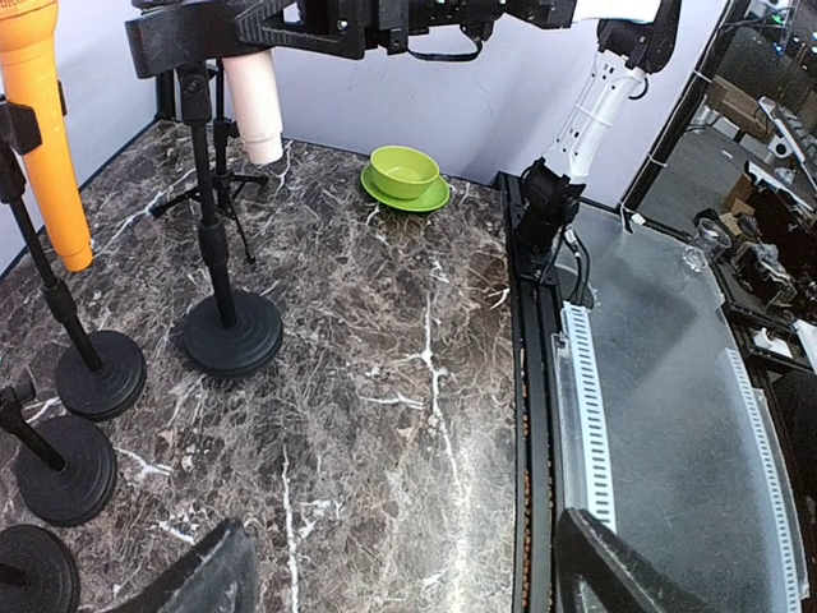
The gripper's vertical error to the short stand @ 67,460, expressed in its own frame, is 17.3 cm down.
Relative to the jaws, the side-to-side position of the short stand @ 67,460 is 31.7 cm to the left.
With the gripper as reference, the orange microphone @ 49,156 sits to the left.
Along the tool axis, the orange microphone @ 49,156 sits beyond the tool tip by 15.5 cm.
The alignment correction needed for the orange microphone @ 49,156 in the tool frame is 21.7 cm to the left and 9.2 cm up.
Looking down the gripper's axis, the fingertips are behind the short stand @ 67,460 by 16.6 cm.
